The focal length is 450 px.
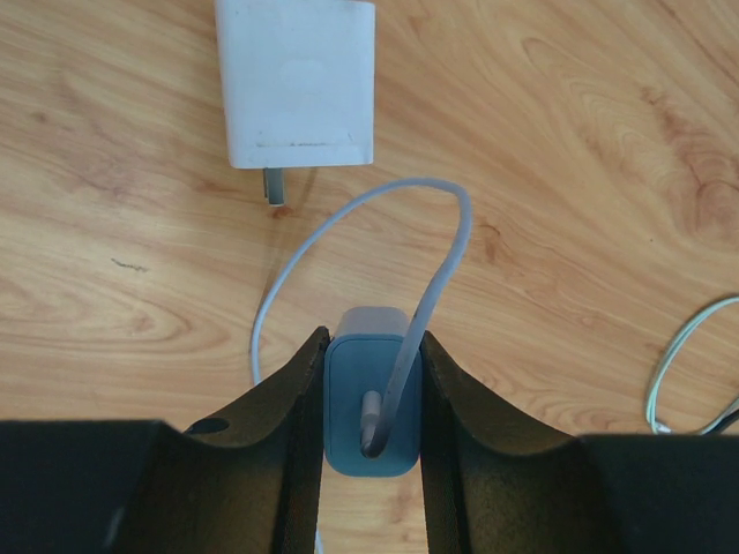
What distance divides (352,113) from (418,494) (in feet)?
0.804

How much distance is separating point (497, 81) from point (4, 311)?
233 millimetres

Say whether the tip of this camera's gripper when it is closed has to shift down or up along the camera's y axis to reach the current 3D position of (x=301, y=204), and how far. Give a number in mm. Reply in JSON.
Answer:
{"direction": "up", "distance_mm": 54}

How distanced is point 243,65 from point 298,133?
0.091 feet

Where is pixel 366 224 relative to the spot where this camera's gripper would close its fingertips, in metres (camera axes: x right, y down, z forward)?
(-0.004, -0.047, 0.067)

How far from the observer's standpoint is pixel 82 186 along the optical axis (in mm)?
169

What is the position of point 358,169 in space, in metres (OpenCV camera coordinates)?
(-0.009, -0.051, 0.205)

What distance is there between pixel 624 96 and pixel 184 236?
236 mm

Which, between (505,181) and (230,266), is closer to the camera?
(230,266)

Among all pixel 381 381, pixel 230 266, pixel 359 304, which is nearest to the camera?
pixel 381 381

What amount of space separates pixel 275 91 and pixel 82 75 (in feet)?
0.231

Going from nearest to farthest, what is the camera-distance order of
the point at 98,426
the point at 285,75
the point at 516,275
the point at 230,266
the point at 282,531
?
1. the point at 98,426
2. the point at 282,531
3. the point at 285,75
4. the point at 230,266
5. the point at 516,275

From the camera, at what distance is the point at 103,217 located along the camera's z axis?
176mm

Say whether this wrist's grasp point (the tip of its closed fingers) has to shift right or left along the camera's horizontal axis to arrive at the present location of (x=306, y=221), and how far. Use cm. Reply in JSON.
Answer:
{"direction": "left", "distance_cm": 3.1}

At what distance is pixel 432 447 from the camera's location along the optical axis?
0.310 ft

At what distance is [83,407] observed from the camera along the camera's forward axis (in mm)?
199

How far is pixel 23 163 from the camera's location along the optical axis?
0.160 meters

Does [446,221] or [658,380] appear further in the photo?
[658,380]

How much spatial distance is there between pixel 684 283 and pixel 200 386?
0.322 m

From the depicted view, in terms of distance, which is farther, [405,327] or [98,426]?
[405,327]

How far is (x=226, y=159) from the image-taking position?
184 millimetres

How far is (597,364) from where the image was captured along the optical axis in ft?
1.028

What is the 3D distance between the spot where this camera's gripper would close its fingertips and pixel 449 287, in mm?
106

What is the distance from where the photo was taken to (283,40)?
148mm

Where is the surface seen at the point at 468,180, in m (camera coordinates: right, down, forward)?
(0.046, -0.050, 0.226)

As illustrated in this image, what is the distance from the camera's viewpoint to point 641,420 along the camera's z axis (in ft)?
1.174

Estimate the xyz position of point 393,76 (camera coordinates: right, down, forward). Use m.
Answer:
(0.007, -0.089, 0.195)
